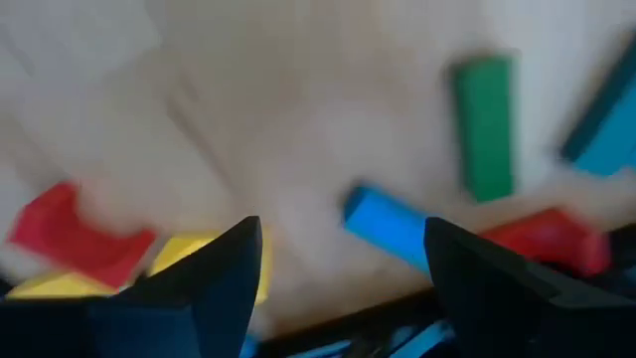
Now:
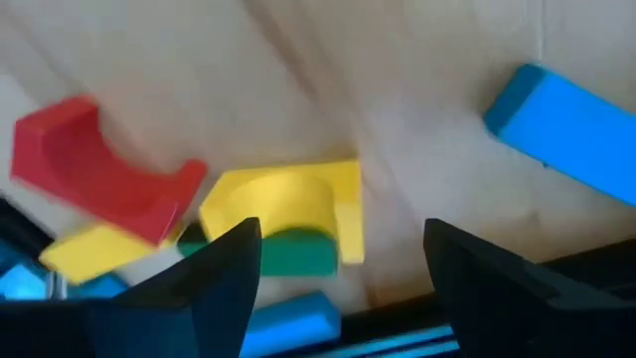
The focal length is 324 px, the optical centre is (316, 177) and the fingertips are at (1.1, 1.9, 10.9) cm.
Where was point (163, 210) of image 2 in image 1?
[123, 263]
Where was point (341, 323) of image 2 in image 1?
[257, 347]
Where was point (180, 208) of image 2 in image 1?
[135, 261]
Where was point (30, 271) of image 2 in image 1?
out of view
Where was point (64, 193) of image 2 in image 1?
[47, 251]
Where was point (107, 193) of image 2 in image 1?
[82, 253]
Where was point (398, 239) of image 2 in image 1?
[297, 282]
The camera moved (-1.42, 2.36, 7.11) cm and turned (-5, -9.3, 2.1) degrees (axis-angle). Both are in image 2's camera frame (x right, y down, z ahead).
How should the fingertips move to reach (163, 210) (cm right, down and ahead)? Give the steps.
Same point in image 1: (123, 263)
Lens distortion: small
Without the rotation = (123, 263) rotated by (5, 9.3, -2.1) degrees = (194, 233)
Disparity in x = 194 - 163 = 31 px
Pixels from centre = 194 - 316 = -122 px
Depth = (focal length * move right - pixels from centre * move ahead) / disparity = (324 * (-1.42) - (-122) * 7.11) / 31 = (-460.08 - (-867.42)) / 31 = 407.34 / 31 = 13.1 cm
Right of the camera = (x - centre x) * depth / focal length = (163 - 316) * 13.1 / 324 = -6.2 cm
Down from the camera = (y - centre y) * depth / focal length = (210 - 177) * 13.1 / 324 = 1.3 cm
From the fingertips = (right, down, depth) - fingertips = (-6.2, 1.3, 13.1) - (1.1, 1.9, 10.9) = (-7.3, -0.6, 2.2) cm
If I closed now, would that point be between the fingertips? no
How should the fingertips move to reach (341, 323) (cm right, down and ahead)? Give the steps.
Same point in image 1: (257, 347)
Lens distortion: small
Without the rotation = (257, 347) rotated by (5, 9.3, -2.1) degrees = (317, 311)
Disparity in x = 317 - 341 = -24 px
Pixels from centre = 317 - 316 = 1 px
Depth = (focal length * move right - pixels from centre * move ahead) / disparity = (324 * (-1.42) - 1 * 7.11) / (-24) = (-460.08 - 7.11) / (-24) = -467.19 / (-24) = 19.5 cm
Right of the camera = (x - centre x) * depth / focal length = (341 - 316) * 19.5 / 324 = 1.5 cm
Down from the camera = (y - centre y) * depth / focal length = (323 - 177) * 19.5 / 324 = 8.8 cm
From the fingertips = (right, down, depth) - fingertips = (1.5, 8.8, 19.5) - (1.1, 1.9, 10.9) = (0.4, 6.9, 8.6) cm
If I closed now, would that point be between the fingertips? no
